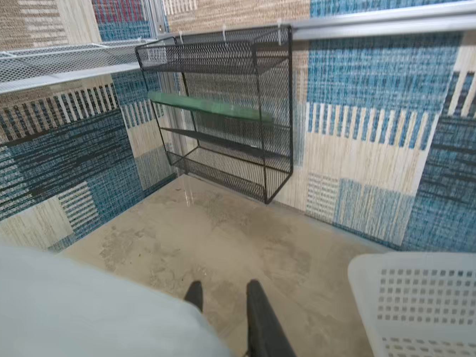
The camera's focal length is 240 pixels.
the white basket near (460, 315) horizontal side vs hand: right
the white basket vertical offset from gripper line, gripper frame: down: 25 centimetres
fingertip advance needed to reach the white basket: 16 centimetres
